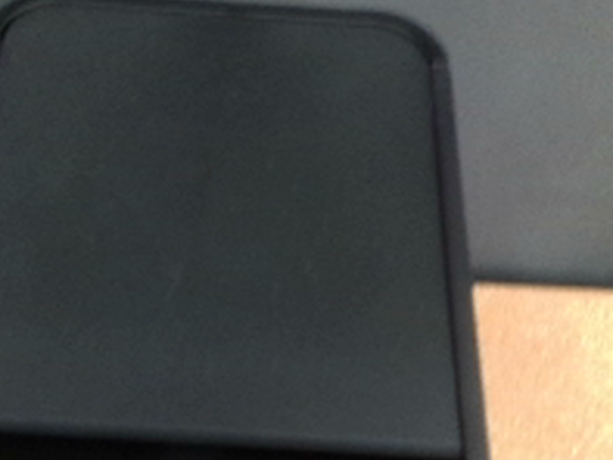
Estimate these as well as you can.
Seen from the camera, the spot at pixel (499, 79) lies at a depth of 0.475 m.
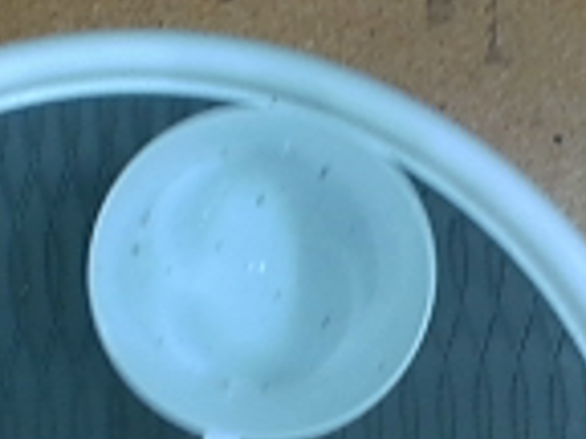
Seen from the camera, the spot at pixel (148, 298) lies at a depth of 0.323 m.
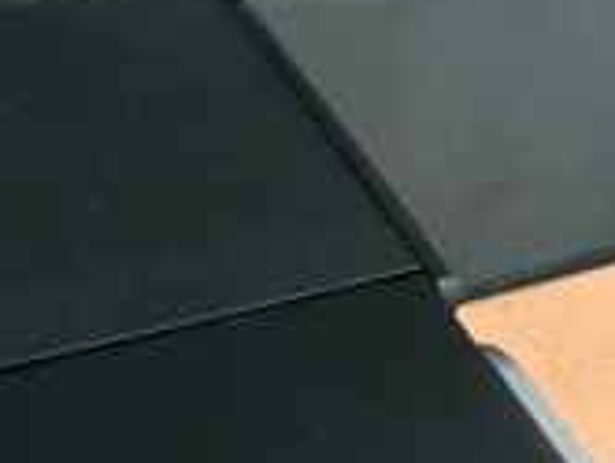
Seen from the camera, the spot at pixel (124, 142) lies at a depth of 0.252 m.
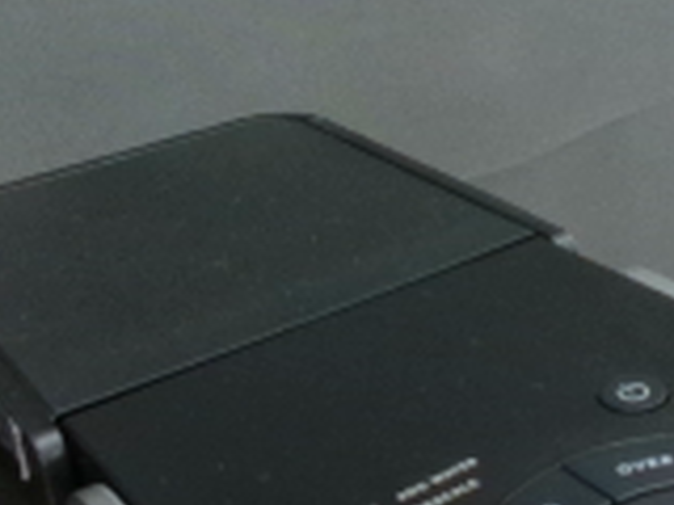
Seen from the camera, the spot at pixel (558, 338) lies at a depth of 0.235 m.
